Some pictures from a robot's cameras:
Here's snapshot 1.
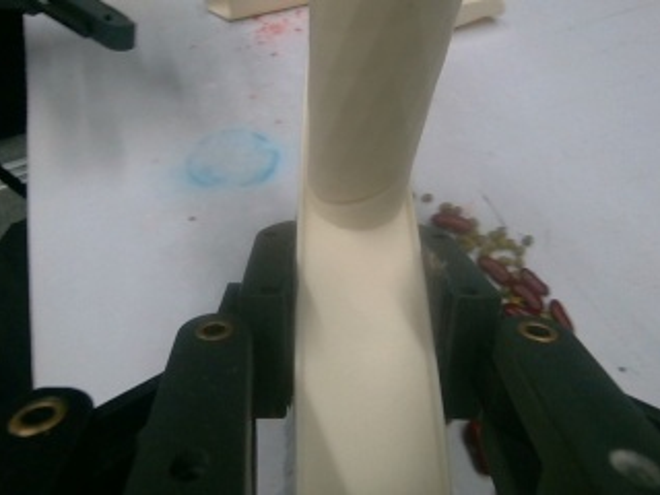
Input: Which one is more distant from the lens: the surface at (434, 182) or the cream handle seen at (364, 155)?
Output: surface at (434, 182)
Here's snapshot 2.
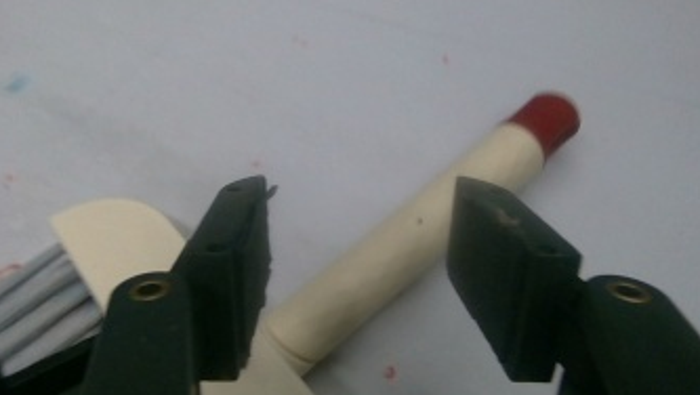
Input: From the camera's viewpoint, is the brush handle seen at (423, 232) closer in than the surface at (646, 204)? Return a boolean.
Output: True
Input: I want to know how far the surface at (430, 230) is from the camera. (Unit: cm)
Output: 15.7
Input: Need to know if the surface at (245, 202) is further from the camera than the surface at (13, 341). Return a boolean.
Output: False
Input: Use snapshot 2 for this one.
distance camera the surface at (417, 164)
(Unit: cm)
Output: 18.9
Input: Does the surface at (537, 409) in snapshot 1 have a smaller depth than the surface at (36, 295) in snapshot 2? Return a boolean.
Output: True
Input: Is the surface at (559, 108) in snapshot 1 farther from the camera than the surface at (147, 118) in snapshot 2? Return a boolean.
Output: True
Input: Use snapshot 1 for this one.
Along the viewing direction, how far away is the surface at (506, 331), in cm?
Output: 7.5
